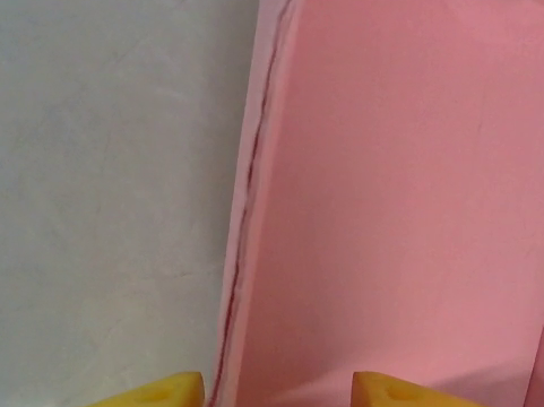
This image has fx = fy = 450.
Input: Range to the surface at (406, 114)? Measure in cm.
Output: 10.5cm
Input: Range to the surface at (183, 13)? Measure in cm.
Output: 8.8cm
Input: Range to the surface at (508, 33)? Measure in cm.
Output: 10.9cm
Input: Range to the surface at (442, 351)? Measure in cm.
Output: 11.8cm
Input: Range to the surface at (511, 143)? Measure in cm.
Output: 11.4cm
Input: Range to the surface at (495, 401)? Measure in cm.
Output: 12.6cm
